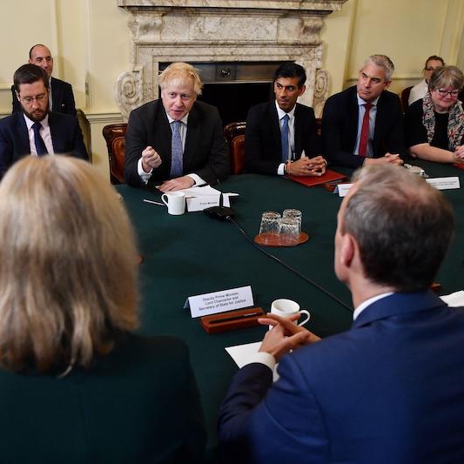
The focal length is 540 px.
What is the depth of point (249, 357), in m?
1.350
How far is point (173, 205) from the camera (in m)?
2.318
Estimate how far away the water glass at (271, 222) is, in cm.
213.1
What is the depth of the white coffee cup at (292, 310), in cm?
149.4
